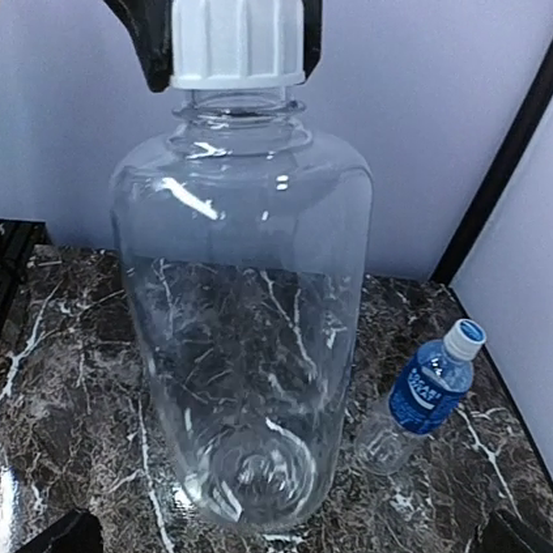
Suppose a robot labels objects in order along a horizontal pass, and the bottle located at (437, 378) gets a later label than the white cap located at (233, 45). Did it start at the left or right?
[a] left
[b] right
a
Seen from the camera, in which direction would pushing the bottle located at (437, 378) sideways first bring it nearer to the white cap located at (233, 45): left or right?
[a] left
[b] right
a
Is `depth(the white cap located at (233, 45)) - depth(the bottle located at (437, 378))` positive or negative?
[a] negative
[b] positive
a
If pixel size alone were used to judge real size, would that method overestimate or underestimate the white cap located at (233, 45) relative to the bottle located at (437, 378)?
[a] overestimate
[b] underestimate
a
